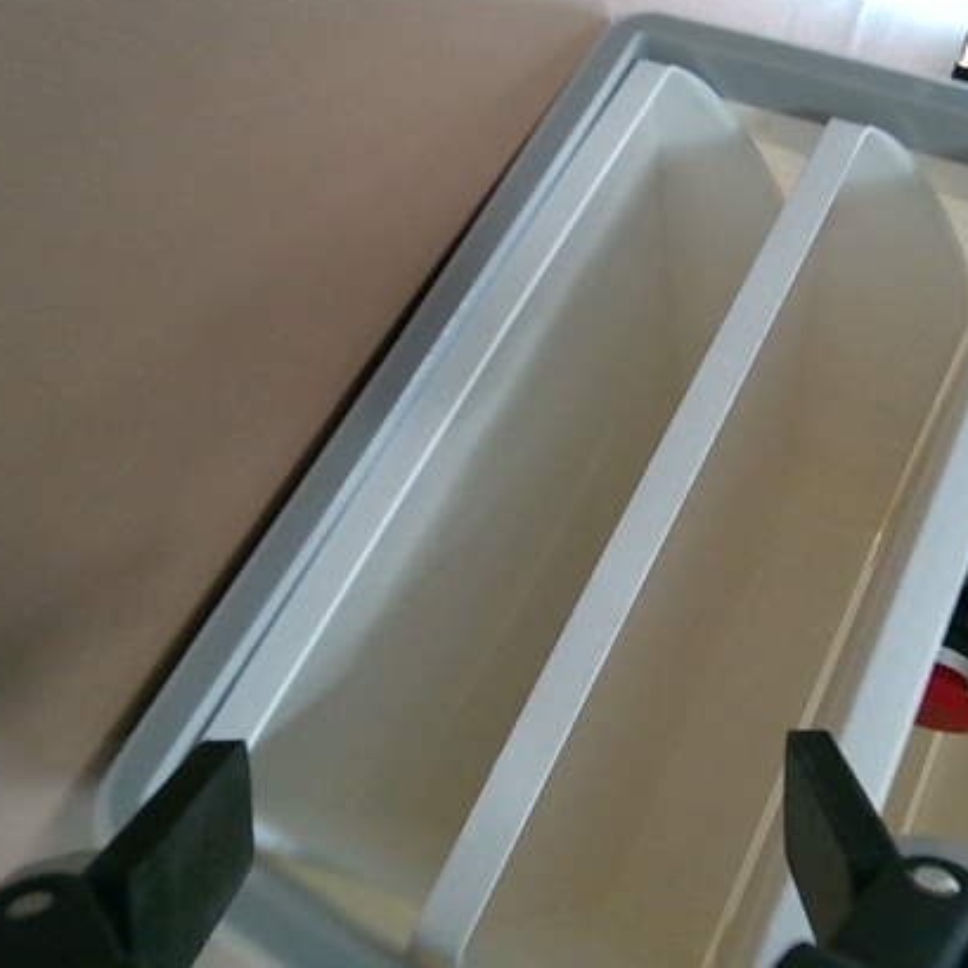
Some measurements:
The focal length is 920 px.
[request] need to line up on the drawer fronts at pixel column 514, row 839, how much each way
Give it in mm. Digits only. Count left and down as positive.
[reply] [4, 32]
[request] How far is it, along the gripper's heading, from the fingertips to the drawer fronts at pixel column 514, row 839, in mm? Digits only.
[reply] 28
